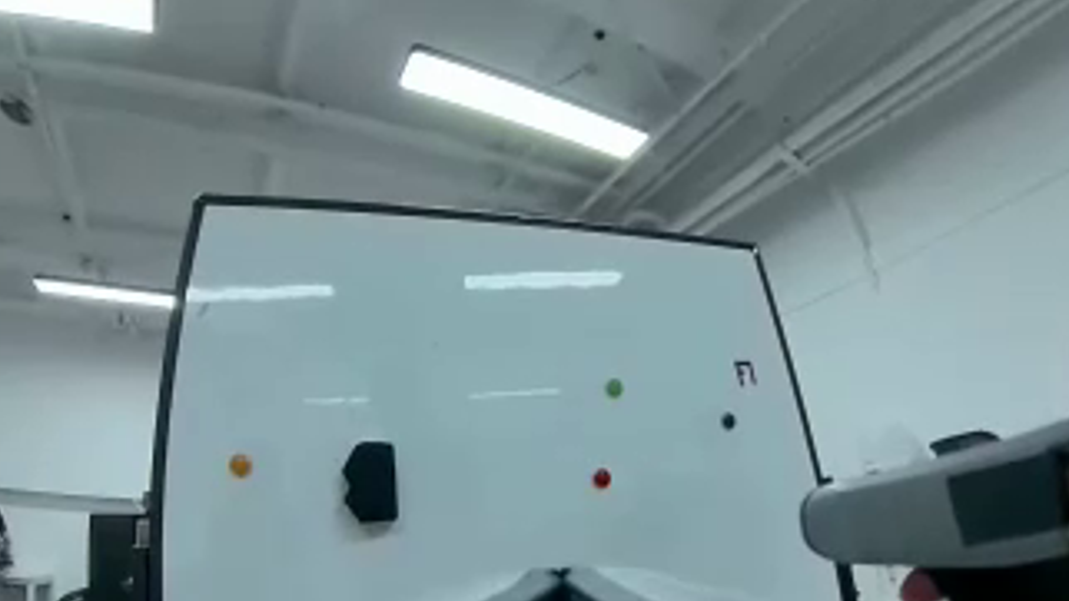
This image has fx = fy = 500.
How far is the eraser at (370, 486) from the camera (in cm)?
69.9
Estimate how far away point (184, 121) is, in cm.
250.2
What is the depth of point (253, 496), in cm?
61.4
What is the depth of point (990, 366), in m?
2.063
